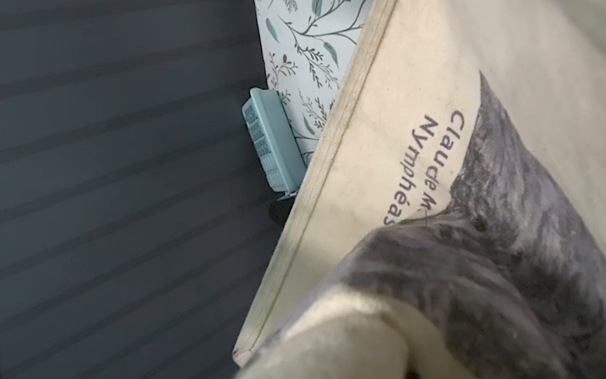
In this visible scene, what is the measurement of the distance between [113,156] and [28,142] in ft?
0.26

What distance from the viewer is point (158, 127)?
56.2cm

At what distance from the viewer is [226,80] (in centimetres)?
58.9

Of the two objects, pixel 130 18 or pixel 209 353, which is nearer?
pixel 130 18

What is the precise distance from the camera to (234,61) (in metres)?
0.59

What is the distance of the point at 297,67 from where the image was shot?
0.48 m

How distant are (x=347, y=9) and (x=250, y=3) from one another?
241 millimetres

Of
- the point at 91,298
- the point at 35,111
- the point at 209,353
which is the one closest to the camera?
the point at 35,111

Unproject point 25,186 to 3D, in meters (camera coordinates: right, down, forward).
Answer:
(-0.276, -0.007, 0.506)

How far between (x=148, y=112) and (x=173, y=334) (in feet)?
0.99

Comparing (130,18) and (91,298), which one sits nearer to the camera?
(130,18)

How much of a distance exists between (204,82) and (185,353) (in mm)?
375

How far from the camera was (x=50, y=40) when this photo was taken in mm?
474

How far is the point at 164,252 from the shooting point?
0.62 meters

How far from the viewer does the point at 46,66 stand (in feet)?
1.58

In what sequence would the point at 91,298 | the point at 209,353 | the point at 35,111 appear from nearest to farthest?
the point at 35,111 < the point at 91,298 < the point at 209,353

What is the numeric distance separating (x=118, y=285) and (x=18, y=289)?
9.8 centimetres

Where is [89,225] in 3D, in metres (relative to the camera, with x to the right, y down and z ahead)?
(-0.236, 0.036, 0.556)

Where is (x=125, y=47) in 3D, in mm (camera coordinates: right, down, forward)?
(-190, -149, 512)

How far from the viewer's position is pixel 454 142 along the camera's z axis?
181mm

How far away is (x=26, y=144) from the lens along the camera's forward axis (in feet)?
1.62

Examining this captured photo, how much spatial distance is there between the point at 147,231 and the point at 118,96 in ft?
0.54
